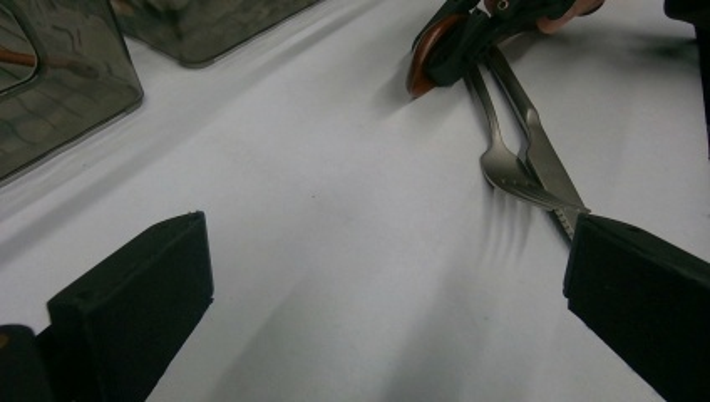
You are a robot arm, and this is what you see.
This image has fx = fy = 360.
Q1. please estimate depth for the point at (x=344, y=208)
Report lengths in cm.
A1. 15.3 centimeters

Q2. How far is it from the point at (x=71, y=133) over to the point at (x=650, y=59) in cm?
A2. 37.4 centimeters

Q3. What's the straight distance from the point at (x=225, y=22) over to the point at (x=141, y=285) in cm?
A3. 17.4 centimeters

